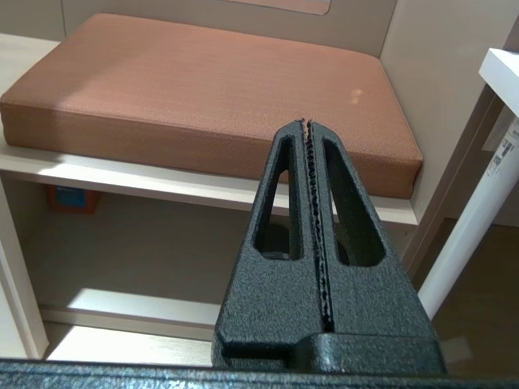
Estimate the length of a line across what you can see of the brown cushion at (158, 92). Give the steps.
True span ≈ 67.0 cm
Edges: (23, 74), (410, 128)
Span in the image = √((410 − 23)² + (128 − 74)²) = 391 px
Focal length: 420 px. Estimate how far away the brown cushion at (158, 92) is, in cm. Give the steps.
Depth = focal length × true span / span in the image = 420 × 67.0 / 391 = 72.0 cm
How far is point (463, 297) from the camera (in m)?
1.079
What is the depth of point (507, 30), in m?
0.502
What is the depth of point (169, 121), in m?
0.657
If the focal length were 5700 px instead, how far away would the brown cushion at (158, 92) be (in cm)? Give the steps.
Depth = focal length × true span / span in the image = 5700 × 67.0 / 391 = 976.7 cm
